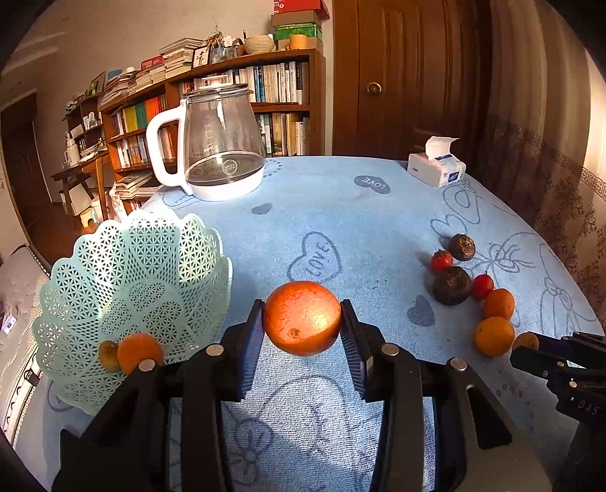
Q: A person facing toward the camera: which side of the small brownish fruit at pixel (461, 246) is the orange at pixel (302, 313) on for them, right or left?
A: right
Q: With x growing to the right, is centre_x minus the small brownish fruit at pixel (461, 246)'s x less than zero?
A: yes
